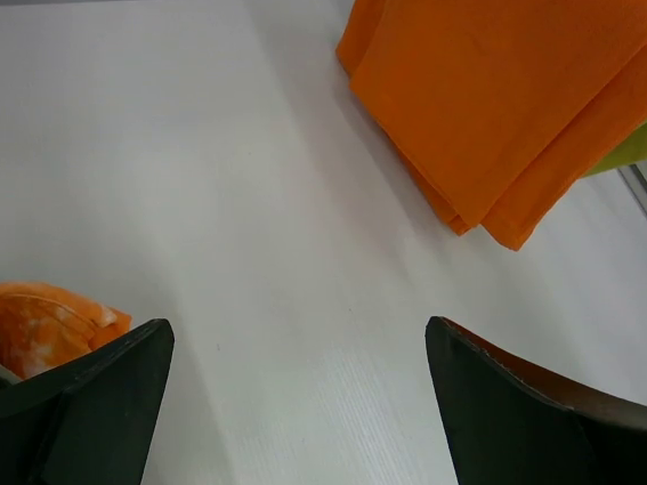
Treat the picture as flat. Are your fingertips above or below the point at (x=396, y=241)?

Below

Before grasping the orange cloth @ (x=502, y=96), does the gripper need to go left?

No

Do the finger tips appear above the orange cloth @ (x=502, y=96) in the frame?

No

